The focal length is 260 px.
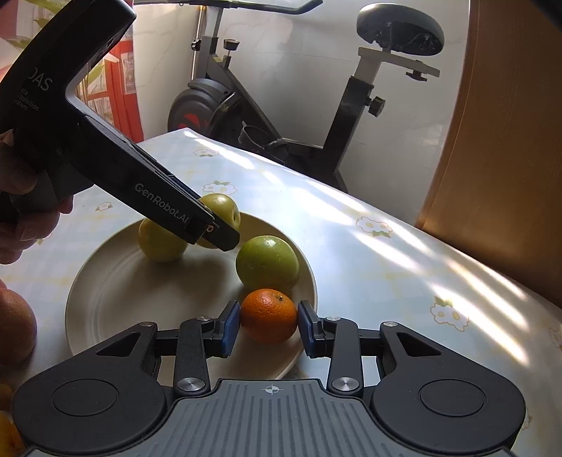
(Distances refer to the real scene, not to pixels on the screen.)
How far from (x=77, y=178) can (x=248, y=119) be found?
80.9 centimetres

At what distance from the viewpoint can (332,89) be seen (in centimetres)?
85.0

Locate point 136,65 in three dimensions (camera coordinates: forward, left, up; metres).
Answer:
(0.848, 0.594, 0.802)

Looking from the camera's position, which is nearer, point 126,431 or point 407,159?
point 126,431

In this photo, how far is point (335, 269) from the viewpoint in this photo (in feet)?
0.798

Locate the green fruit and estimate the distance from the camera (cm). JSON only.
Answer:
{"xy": [267, 262], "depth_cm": 18.6}

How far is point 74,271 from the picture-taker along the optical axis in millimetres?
220

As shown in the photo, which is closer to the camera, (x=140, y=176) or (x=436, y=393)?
(x=436, y=393)

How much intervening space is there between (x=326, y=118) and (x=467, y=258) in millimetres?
843

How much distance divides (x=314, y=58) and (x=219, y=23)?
385mm

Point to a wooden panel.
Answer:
(509, 141)

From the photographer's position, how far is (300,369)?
0.556 ft

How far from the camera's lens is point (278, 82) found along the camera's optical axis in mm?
958

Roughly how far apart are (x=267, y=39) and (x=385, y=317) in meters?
1.144

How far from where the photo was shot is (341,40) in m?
0.705

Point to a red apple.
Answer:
[14, 325]

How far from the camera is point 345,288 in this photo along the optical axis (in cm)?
22.6

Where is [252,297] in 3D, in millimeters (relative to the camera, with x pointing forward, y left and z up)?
(140, 10, -28)

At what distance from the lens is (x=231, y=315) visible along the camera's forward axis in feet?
0.392

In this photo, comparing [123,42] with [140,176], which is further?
[123,42]

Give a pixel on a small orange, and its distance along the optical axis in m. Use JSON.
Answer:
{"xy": [269, 315], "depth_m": 0.132}

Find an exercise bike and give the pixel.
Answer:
(267, 116)
